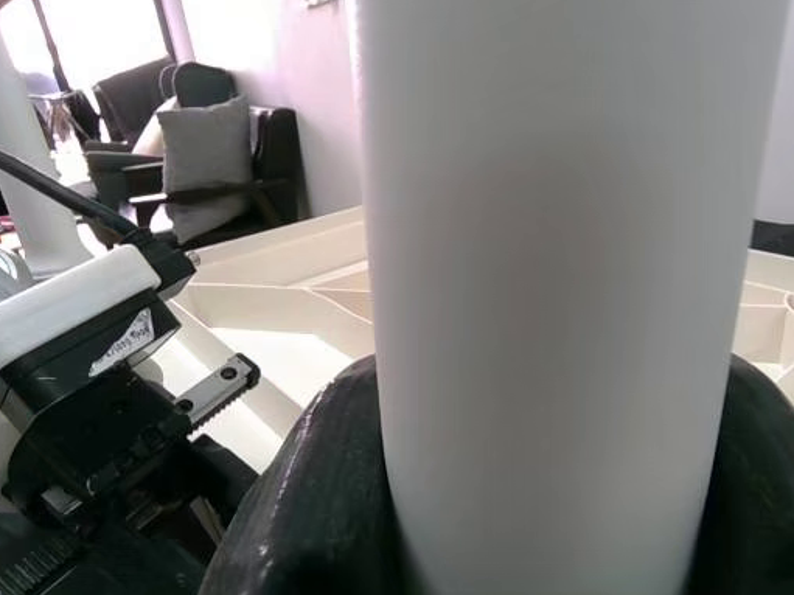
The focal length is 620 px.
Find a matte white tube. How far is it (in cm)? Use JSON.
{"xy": [589, 368], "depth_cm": 5.3}
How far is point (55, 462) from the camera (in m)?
0.17
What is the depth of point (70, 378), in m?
0.15
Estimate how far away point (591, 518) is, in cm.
5.6
